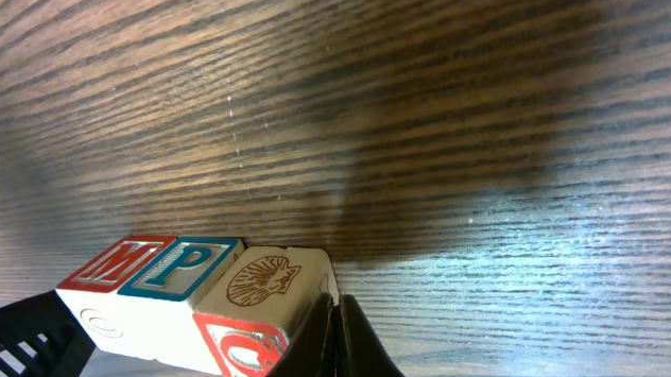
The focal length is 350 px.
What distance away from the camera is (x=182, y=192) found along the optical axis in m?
0.116

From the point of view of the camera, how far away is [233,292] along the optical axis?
9.6 cm

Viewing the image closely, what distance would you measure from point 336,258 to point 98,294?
0.074 m

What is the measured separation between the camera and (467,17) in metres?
0.066

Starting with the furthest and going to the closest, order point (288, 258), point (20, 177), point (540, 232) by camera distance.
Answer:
1. point (20, 177)
2. point (288, 258)
3. point (540, 232)

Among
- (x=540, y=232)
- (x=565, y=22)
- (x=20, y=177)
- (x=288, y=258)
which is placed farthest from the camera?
(x=20, y=177)

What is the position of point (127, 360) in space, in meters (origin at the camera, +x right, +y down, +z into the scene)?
(-0.122, 0.101, 0.201)

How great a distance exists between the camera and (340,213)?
0.098m

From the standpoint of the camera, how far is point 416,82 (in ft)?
0.244

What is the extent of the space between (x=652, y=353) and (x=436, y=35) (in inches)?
3.73

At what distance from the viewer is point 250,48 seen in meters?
0.083

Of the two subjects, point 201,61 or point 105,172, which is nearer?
point 201,61

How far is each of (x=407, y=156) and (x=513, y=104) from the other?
25 millimetres

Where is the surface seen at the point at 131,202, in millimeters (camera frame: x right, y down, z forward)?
(-76, 5, 128)

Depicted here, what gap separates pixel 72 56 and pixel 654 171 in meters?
0.152

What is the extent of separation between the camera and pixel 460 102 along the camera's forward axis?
73mm

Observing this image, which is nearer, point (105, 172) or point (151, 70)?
point (151, 70)

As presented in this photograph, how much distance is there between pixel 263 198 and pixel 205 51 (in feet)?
0.142

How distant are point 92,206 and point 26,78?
5.1 cm

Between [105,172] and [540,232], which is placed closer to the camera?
[540,232]

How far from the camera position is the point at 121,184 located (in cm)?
12.5

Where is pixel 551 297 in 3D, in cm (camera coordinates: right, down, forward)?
(5.6, 2.8, 8.9)

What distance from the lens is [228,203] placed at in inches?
4.36
